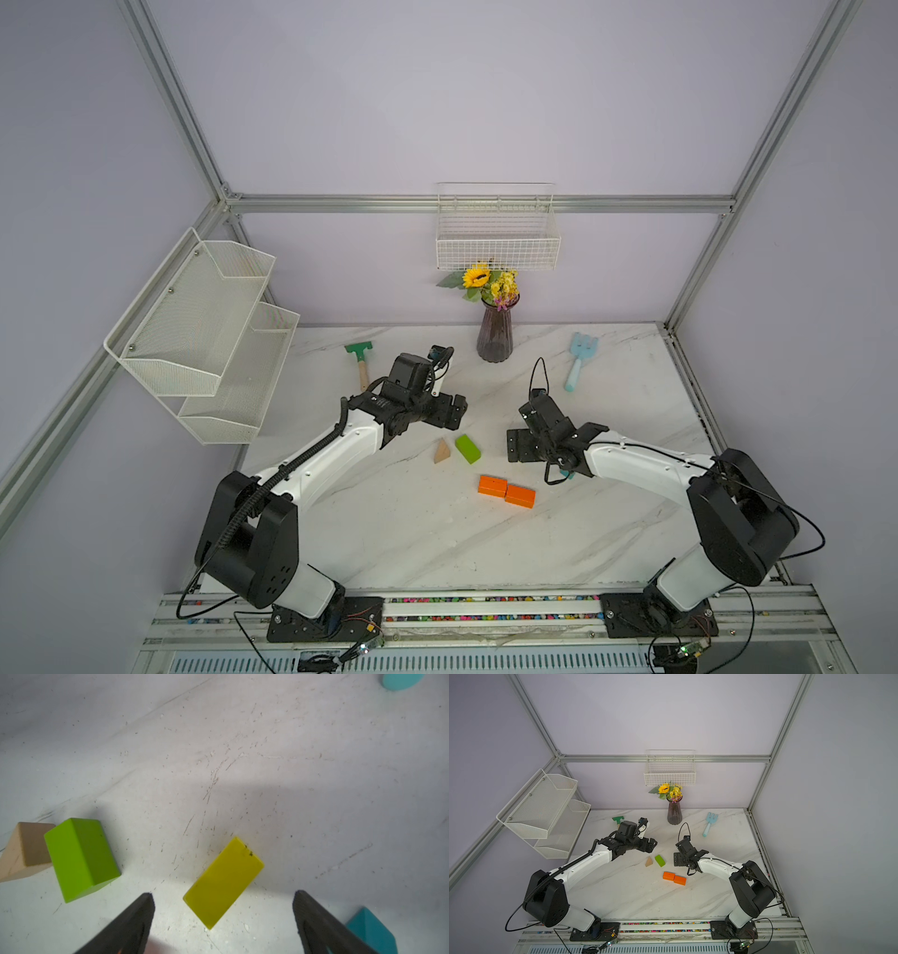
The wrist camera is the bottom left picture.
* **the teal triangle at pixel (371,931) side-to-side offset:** right by 11 centimetres
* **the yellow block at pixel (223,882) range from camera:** 12 centimetres
